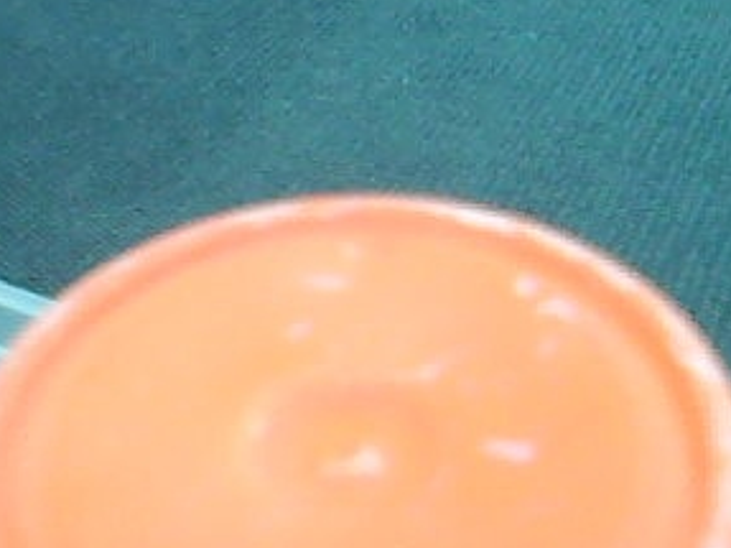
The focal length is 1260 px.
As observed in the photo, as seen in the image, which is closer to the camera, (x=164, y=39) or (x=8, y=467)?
(x=8, y=467)

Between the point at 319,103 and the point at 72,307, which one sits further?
the point at 319,103

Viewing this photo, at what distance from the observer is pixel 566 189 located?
23.5 centimetres

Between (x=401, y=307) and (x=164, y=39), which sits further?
(x=164, y=39)

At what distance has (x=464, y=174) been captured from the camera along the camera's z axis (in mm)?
239

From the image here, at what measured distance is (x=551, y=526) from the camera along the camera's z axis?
73mm

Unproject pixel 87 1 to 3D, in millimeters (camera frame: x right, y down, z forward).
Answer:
(-65, -64, 293)

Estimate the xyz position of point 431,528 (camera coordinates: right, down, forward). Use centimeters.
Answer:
(0.4, 1.4, 7.3)

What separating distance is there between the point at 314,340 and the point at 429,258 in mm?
10

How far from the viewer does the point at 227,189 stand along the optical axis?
9.19 inches

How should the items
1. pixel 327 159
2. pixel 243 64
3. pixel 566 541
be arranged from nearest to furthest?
1. pixel 566 541
2. pixel 327 159
3. pixel 243 64

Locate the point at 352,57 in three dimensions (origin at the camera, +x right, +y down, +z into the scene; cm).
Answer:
(-0.3, -4.8, 27.4)

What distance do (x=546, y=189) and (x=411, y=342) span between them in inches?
6.05

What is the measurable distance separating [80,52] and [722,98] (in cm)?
13.8

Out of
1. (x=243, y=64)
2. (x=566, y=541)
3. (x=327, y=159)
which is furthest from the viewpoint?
(x=243, y=64)

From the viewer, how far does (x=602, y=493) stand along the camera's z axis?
0.243 feet

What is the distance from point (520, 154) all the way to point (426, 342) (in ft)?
0.537

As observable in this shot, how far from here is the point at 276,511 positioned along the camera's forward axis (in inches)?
2.93

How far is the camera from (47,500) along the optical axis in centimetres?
7.5

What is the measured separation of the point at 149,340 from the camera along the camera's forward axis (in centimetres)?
8.6

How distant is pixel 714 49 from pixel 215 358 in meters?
0.219

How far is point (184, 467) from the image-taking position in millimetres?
78
